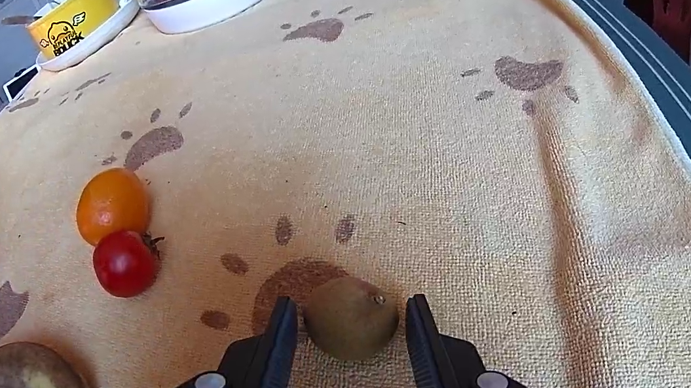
Sliding a ruler held flat across the picture from its bottom edge upward, which of the kiwi or the orange fruit located at <116, 201> does the ruler reach first?

The kiwi.

Scanning the photo from top to bottom, which of the kiwi or the orange fruit located at <116, 201> would you reach first?

The orange fruit.

In a swap of the small red fruit located at <123, 258> and the kiwi, is the kiwi's trip across the image toward the right or left?

Left.

Which of the orange fruit located at <116, 201> or the kiwi would come nearer the other if slid rightward in the camera's view?

The orange fruit.

If the orange fruit located at <116, 201> were put where the kiwi is and the kiwi where the orange fruit located at <116, 201> is, would the kiwi be moving toward the camera?

No.

After exchanging the positions of the orange fruit located at <116, 201> and the kiwi, would the camera see the kiwi as the more distant of the two?

Yes.

